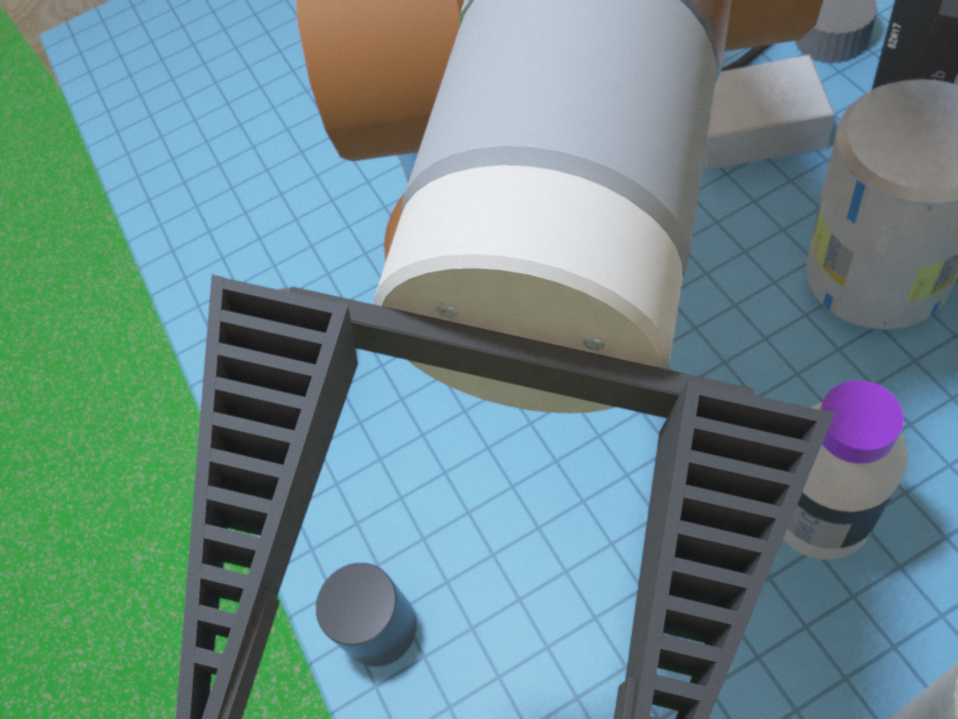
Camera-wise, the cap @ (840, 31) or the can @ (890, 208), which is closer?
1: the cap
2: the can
2
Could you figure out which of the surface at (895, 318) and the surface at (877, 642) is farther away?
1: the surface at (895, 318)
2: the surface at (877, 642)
1
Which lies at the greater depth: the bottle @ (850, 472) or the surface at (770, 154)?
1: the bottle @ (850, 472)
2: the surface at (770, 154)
2
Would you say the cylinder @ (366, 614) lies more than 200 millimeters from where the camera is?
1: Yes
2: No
1
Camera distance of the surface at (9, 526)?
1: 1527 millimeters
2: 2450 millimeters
1
